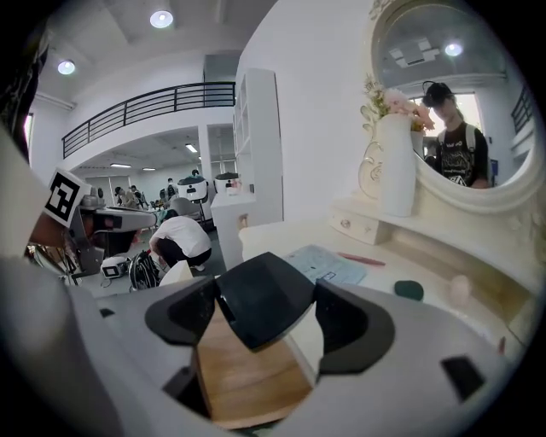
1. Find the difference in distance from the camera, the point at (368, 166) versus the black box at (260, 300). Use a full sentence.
Behind the black box at (260, 300), at a greater camera distance, sits the point at (368, 166), by 24.5 centimetres.
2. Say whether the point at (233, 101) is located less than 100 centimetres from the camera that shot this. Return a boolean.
false
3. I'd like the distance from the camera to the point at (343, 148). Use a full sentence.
Relative to the camera, the point at (343, 148) sits at a depth of 42.8 centimetres.
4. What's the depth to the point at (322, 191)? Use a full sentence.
Relative to the camera, the point at (322, 191) sits at a depth of 61.1 centimetres.
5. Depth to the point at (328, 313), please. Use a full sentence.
The depth of the point at (328, 313) is 8.0 centimetres.
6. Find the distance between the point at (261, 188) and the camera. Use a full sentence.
Seen from the camera, the point at (261, 188) lies at a depth of 101.0 centimetres.
